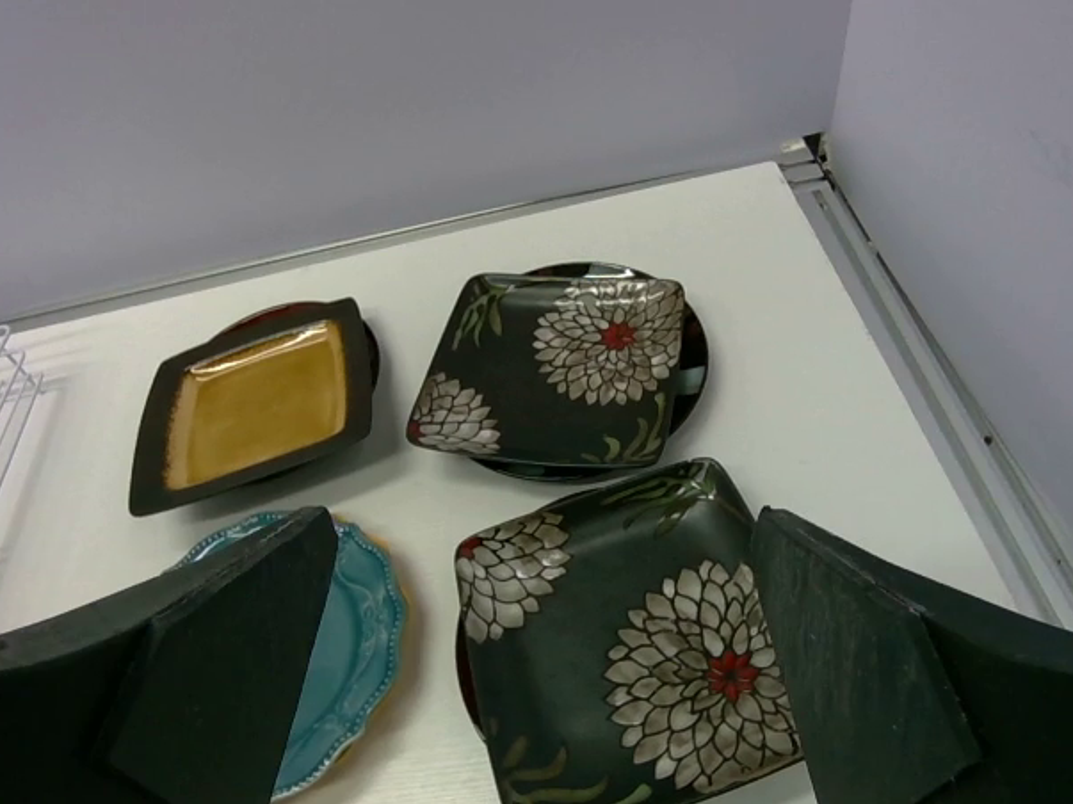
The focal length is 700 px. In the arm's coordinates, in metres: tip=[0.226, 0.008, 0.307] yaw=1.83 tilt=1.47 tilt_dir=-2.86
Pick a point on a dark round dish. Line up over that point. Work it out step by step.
Dark round dish: at (693, 365)
Going straight down, the gripper lands at: (639, 760)
Error right in the picture ≈ 0.060 m
Error up in the picture ≈ 0.271 m
Picture right, in the arm's axes = (cos(yaw), sin(yaw)) = (cos(1.83), sin(1.83)) = (-0.256, 0.967)
Picture up, in the arm's axes = (-sin(yaw), cos(yaw)) = (-0.967, -0.256)
Move = error right * picture right + error up * picture up = 0.060 * (-0.256, 0.967) + 0.271 * (-0.967, -0.256) = (-0.277, -0.011) m
Target = tip + move = (0.226, 0.008) + (-0.277, -0.011) = (-0.051, -0.003) m
Length of the move = sqrt((-0.277)^2 + (-0.011)^2) = 0.277 m
Lined up before moving (within 0.02 m)? 0.277 >= 0.02, so no
